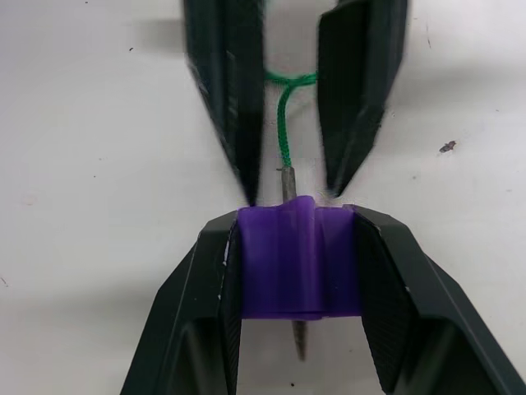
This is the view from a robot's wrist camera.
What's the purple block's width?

approx. 2.9 centimeters

